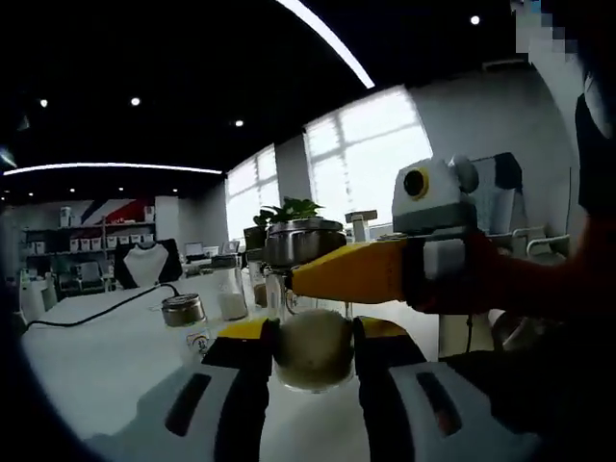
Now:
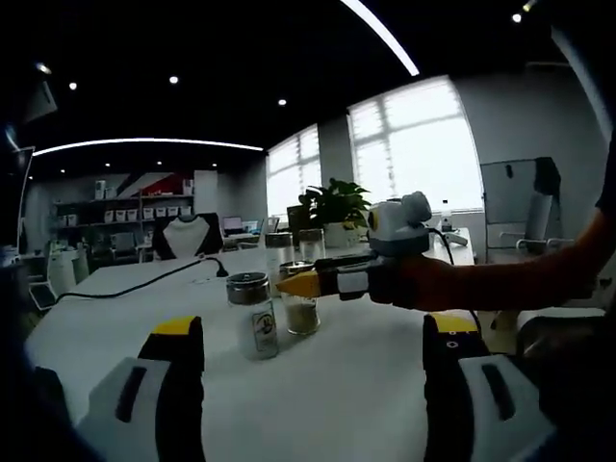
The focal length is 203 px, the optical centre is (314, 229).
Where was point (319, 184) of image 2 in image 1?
[275, 204]
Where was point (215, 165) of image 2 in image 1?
[175, 190]
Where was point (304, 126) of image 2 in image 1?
[261, 147]
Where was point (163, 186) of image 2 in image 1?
[125, 213]
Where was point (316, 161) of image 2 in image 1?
[274, 181]
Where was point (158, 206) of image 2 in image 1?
[121, 234]
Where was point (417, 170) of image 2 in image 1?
[374, 182]
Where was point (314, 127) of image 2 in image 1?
[271, 147]
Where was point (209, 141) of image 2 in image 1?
[169, 166]
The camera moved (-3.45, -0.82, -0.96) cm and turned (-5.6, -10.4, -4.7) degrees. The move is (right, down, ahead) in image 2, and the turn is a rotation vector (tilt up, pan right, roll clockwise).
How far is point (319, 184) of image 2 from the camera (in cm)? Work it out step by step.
In image 1: (275, 204)
Lens distortion: small
Corrected for the turn = (275, 204) rotated by (5.6, 10.4, 4.7) degrees = (315, 183)
Shift in x = 315 − 319 = -4 px, too small to triangulate
Depth by eye ≈ 338.1 cm
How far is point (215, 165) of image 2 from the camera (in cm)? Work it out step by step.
In image 1: (175, 190)
Lens distortion: too large to triangulate
Depth by eye ≈ 489.8 cm
